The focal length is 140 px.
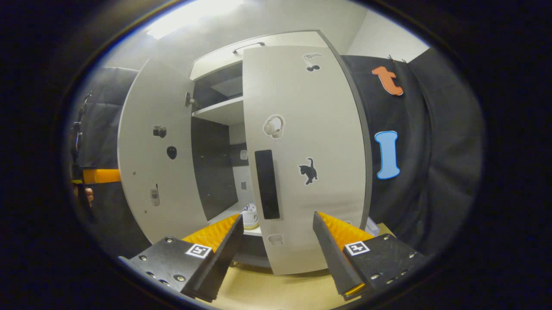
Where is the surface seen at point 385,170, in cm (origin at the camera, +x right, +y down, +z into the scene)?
(62.5, 7.7, 61.4)

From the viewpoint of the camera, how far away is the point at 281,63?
285 mm

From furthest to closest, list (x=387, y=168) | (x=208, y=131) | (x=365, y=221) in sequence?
1. (x=387, y=168)
2. (x=208, y=131)
3. (x=365, y=221)

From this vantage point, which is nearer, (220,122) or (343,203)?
(343,203)

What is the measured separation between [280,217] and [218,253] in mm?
258

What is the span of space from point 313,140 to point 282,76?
0.650ft

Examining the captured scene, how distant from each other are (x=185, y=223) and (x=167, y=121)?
1.139ft

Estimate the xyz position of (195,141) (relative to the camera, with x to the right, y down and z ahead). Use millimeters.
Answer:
(-288, -70, 425)

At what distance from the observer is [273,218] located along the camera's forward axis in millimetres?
283

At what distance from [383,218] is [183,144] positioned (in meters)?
1.134

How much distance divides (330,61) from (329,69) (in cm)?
3.8

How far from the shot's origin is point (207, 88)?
0.468 m

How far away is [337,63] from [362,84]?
1.820 feet

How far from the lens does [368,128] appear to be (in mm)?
639

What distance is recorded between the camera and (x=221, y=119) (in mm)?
525

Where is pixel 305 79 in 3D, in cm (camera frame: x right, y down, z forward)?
(7.0, -21.7, 27.8)

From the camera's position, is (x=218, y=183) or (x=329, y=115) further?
(x=218, y=183)

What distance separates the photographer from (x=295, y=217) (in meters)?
0.303

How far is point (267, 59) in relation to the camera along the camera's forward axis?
0.957 ft

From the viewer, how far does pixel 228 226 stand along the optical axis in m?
0.114

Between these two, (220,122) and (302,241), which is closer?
(302,241)

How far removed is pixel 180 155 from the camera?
0.347 meters

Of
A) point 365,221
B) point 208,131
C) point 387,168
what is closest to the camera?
point 365,221
